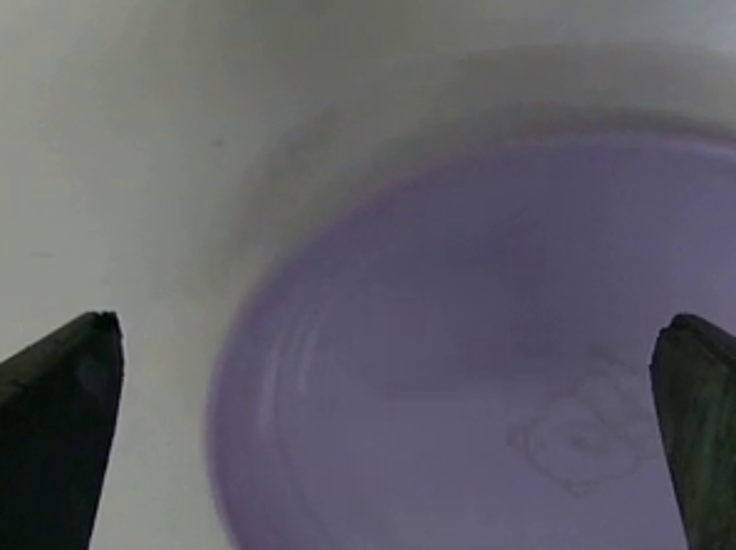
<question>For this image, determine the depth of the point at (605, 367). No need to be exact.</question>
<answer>I'd say 25 centimeters.</answer>
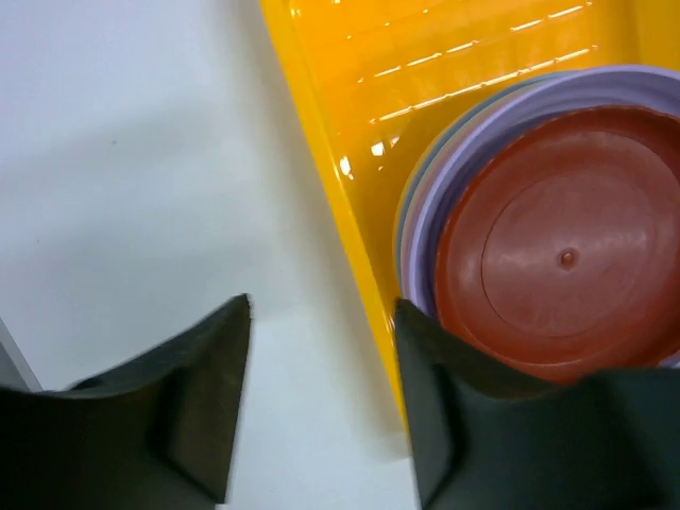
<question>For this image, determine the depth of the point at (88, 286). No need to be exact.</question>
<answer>I'd say 30 centimeters.</answer>
